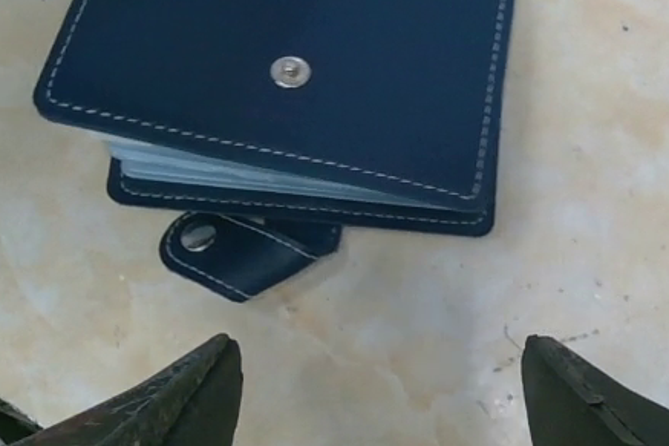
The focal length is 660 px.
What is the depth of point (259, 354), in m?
0.182
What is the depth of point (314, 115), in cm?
15.4
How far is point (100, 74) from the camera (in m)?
0.148
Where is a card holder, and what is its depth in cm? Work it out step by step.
Location: (290, 54)
Opposite edges: (41, 73), (498, 151)
Size in pixels = sqrt((498 - 41)^2 + (151 - 73)^2) = 464 px
Actual size: about 10.6 cm
Depth = focal length * actual size / size in pixels = 660 * 10.6 / 464 = 15.1 cm
